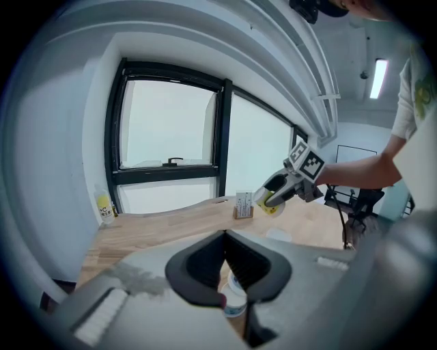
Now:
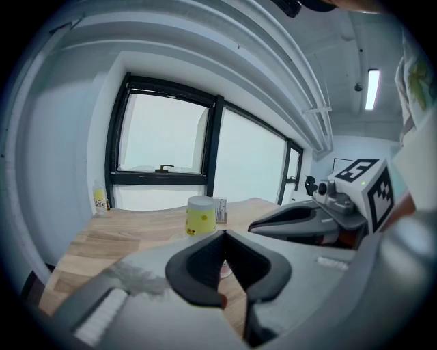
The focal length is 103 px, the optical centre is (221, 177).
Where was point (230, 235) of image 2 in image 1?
on the gripper
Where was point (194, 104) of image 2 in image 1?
[201, 89]
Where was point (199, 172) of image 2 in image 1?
[209, 163]
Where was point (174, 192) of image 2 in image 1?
[185, 187]
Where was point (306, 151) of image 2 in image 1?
[310, 137]
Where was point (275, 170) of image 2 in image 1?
[281, 157]
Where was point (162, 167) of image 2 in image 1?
[170, 161]
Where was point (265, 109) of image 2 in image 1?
[275, 94]
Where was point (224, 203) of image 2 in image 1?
[249, 196]
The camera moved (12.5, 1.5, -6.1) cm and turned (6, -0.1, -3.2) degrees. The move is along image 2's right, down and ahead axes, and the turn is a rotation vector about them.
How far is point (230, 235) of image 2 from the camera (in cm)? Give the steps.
In image 1: it moves with the camera, so can't triangulate
Depth ≈ 9.8 cm
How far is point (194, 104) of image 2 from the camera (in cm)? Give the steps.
In image 1: (201, 89)
Lens distortion: too large to triangulate
Depth ≈ 89.7 cm
